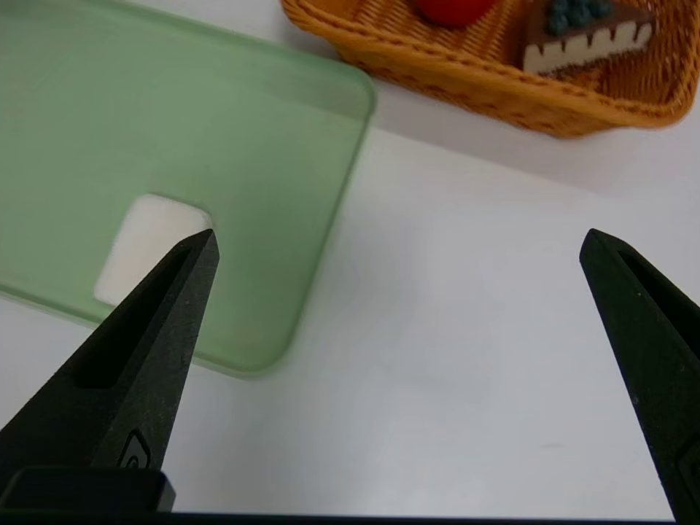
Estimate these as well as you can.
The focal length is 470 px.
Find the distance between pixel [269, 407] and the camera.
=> 33.9 centimetres
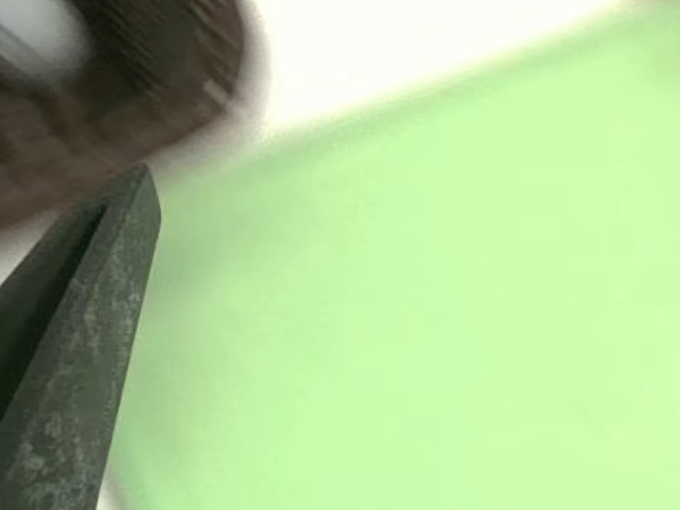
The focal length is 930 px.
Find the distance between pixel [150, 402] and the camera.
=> 33.9 centimetres
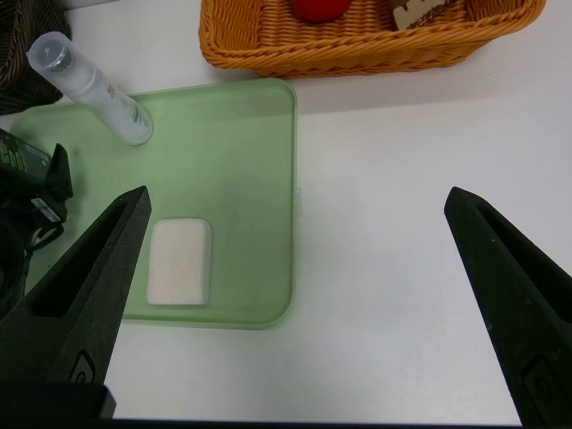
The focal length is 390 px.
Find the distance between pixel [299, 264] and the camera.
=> 38.1 centimetres
